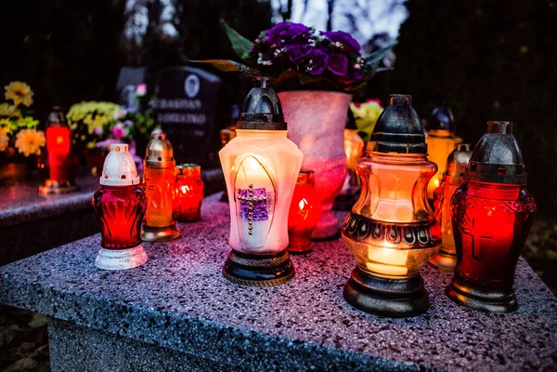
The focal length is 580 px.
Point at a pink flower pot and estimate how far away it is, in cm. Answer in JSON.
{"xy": [319, 144], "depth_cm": 105.3}
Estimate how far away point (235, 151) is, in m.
0.85
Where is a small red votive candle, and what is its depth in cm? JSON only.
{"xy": [303, 213], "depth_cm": 98.0}
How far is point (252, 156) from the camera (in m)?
0.85
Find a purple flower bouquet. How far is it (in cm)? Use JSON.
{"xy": [303, 58], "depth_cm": 99.6}
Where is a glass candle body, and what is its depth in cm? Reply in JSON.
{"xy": [261, 185], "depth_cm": 85.4}
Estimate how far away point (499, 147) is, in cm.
78.8
